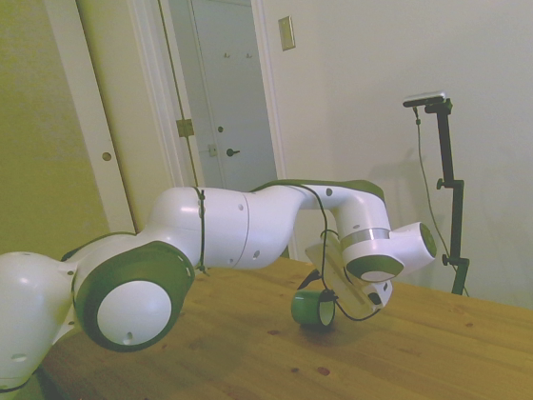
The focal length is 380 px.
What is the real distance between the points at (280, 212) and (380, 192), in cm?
24.8
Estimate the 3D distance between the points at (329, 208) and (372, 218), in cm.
7.9
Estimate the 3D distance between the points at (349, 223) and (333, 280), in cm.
20.7
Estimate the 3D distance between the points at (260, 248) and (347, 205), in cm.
22.8
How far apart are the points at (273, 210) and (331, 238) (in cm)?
29.9
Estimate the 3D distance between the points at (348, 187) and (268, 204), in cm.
20.1
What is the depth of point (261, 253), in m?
0.486
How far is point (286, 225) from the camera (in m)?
0.511
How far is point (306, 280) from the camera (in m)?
0.861
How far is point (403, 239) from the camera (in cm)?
64.4
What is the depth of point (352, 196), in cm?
65.7
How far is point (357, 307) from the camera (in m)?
0.808
